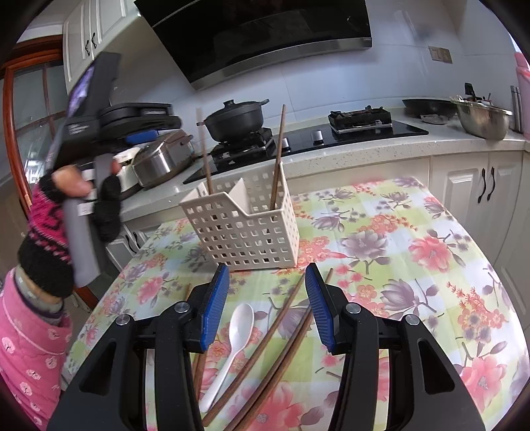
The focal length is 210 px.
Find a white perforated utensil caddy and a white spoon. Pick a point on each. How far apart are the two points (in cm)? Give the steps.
White perforated utensil caddy: pixel (243, 235), depth ≈ 29.7 cm
White spoon: pixel (241, 322), depth ≈ 23.3 cm
Offset in the image plane ≈ 10.6 cm
Depth offset = 29.7 − 23.3 = 6.4 cm
Straight-line distance = √(offset in the image plane² + depth offset²) = √(10.6² + 6.4²) = 12.4 cm
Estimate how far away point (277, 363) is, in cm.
18.7
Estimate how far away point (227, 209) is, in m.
0.273
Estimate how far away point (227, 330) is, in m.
0.247
